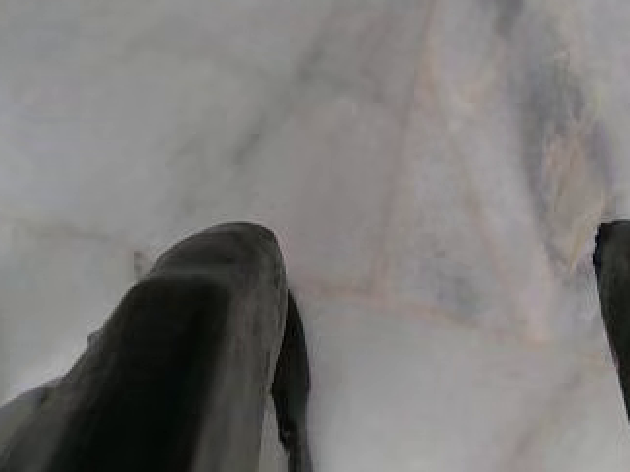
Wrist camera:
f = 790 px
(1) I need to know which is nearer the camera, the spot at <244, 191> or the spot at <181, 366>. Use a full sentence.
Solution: Comparing how far the spot at <244, 191> and the spot at <181, 366> are from the camera, the nearer is the spot at <181, 366>.
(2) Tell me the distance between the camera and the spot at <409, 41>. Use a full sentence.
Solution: Along the camera's viewing axis, the spot at <409, 41> is 24.7 inches out.
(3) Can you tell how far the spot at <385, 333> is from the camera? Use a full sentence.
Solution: Along the camera's viewing axis, the spot at <385, 333> is 25.5 inches out.
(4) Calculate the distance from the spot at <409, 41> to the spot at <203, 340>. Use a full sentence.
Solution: The straight-line distance between the spot at <409, 41> and the spot at <203, 340> is 23.1 inches.
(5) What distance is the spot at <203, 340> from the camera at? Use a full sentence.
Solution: The spot at <203, 340> appears at a camera distance of 2.8 inches.
